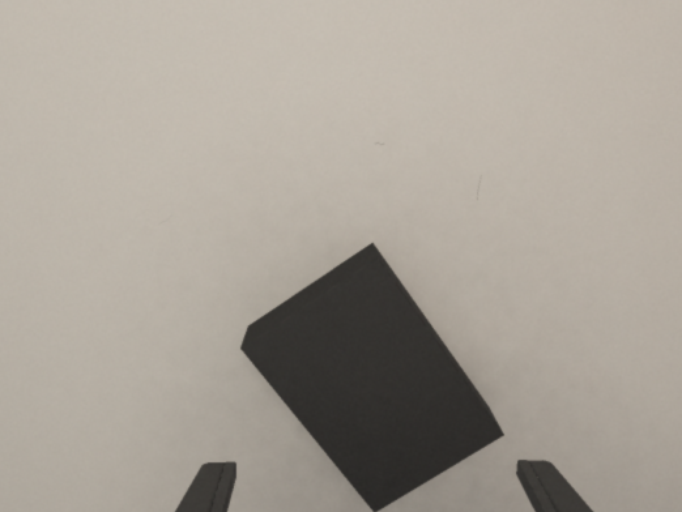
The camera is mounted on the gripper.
the box located at (371, 379) distance from viewpoint ... 220 mm
spatial distance the box located at (371, 379) to the surface at (20, 482) ... 188 mm
the surface at (43, 30) → the surface at (503, 140) length ... 198 mm
the surface at (503, 140) vs the surface at (258, 408) closest ... the surface at (503, 140)
distance camera to the surface at (43, 30) ... 195 mm
